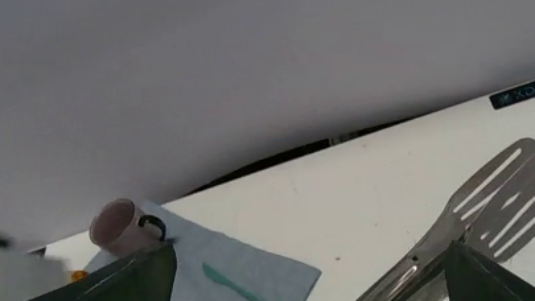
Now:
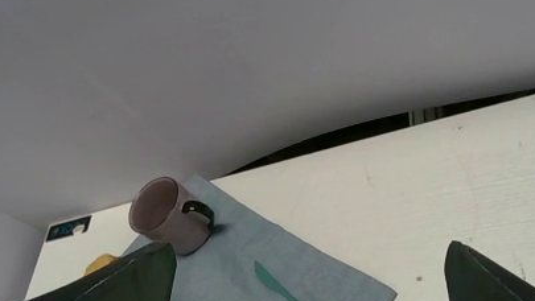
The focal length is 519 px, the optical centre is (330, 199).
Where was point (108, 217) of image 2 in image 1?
[63, 246]
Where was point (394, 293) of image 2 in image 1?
[319, 271]
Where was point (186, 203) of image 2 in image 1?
[142, 218]
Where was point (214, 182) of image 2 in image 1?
[163, 206]
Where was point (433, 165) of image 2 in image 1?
[345, 175]
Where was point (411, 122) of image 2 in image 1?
[327, 145]
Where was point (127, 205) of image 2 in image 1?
[81, 231]
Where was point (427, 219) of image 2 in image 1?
[342, 214]
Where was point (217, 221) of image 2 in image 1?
[167, 235]
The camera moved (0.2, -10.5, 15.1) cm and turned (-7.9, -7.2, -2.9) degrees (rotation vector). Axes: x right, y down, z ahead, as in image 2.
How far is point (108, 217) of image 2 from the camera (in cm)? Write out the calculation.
Match in image 1: (63, 246)
Lens distortion: small
Corrected for the turn = (63, 246) rotated by (7.9, 7.2, 2.9) degrees = (141, 162)
Shift in y = 162 - 217 = -55 px
Pixels from centre = 162 - 199 = -37 px
Depth = (focal length × move down - pixels from centre × move ahead) / shift = (519 × (-10.5) - (-37) × 15.1) / (-55) = (-5449.5 - (-558.7)) / (-55) = -4890.8 / (-55) = 88.9 cm
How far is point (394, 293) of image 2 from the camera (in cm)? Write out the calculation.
Match in image 1: (319, 271)
Lens distortion: small
Corrected for the turn = (319, 271) rotated by (7.9, 7.2, 2.9) degrees = (382, 200)
Shift in y = 200 - 293 = -93 px
Pixels from centre = 200 - 199 = 1 px
Depth = (focal length × move down - pixels from centre × move ahead) / shift = (519 × (-10.5) - 1 × 15.1) / (-93) = (-5449.5 - 15.1) / (-93) = -5464.6 / (-93) = 58.8 cm
